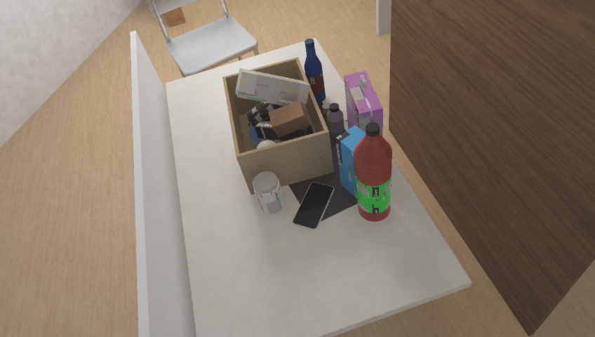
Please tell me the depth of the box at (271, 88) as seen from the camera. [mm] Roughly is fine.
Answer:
Around 1182 millimetres.
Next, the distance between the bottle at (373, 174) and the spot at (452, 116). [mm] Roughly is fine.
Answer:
It comes to 734 millimetres.
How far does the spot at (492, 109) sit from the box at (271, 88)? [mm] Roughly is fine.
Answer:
Somewhere around 689 millimetres.
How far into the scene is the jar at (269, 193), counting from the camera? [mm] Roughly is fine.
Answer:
It's roughly 1095 millimetres from the lens.
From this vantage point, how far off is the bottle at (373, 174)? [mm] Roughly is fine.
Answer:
It's roughly 953 millimetres from the lens.
